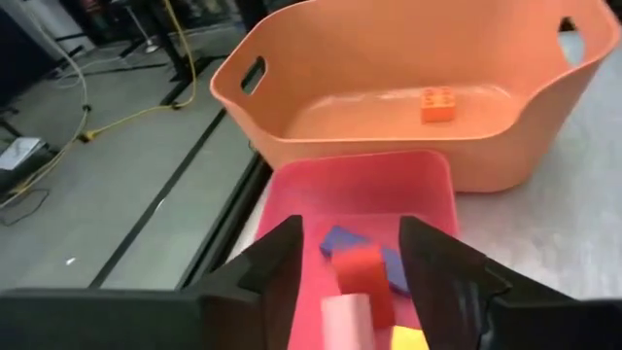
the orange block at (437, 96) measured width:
3.3 centimeters
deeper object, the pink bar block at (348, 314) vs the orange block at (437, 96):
The orange block
